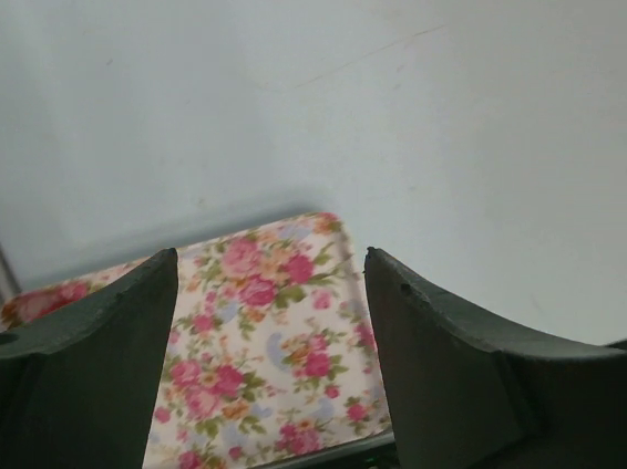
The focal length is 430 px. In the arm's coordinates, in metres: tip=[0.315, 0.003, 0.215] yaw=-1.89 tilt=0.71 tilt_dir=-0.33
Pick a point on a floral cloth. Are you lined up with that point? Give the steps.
Floral cloth: pixel (263, 370)
Going straight down, the gripper lands at: (271, 186)
Error right in the picture ≈ -0.010 m
Error up in the picture ≈ -0.162 m
Picture right, in the arm's axes = (cos(yaw), sin(yaw)) = (cos(-1.89), sin(-1.89)) = (-0.314, -0.949)
Picture up, in the arm's axes = (-sin(yaw), cos(yaw)) = (0.949, -0.314)
Move = error right × picture right + error up × picture up = -0.010 × (-0.314, -0.949) + (-0.162) × (0.949, -0.314) = (-0.151, 0.060) m
Goal = tip + move = (0.315, 0.003) + (-0.151, 0.060) = (0.164, 0.063) m
Distance to move = √((-0.151)² + 0.060²) = 0.162 m
Lined up (within 0.02 m)? 0.162 ≥ 0.02, so no
